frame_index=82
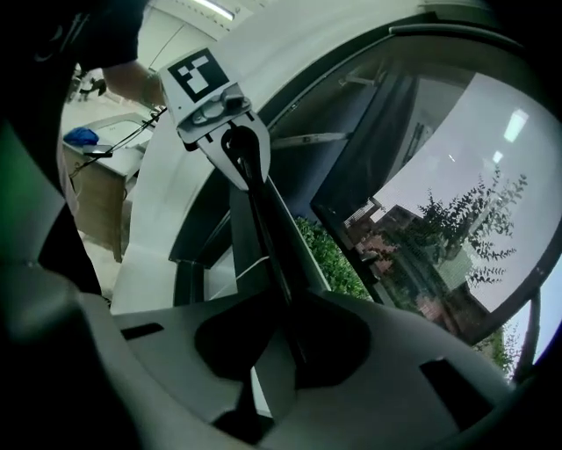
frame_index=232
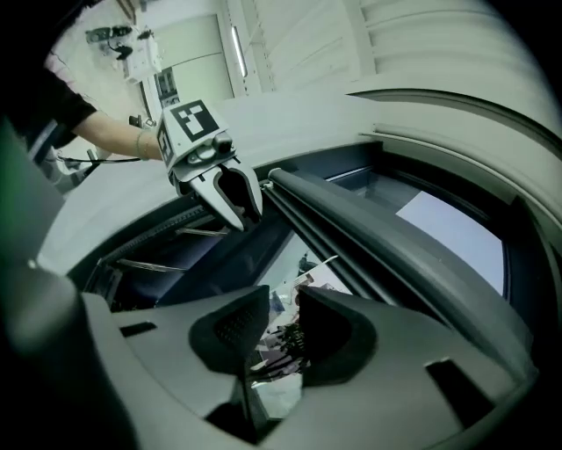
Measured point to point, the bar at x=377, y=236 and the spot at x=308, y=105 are 51.1 centimeters apart.
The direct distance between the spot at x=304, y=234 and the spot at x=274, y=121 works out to 39.9 centimeters.
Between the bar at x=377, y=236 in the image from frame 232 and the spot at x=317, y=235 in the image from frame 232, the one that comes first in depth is the bar at x=377, y=236 in the image from frame 232.
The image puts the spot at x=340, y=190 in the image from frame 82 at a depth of 54.0 centimeters.
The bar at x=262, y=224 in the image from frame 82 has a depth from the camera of 15.0 centimeters.
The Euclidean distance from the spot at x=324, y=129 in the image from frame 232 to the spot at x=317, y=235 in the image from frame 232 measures 49.3 centimeters.
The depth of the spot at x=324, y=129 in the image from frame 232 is 46.7 centimeters.
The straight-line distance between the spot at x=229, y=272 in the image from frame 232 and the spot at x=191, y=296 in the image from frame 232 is 23.9 centimeters.
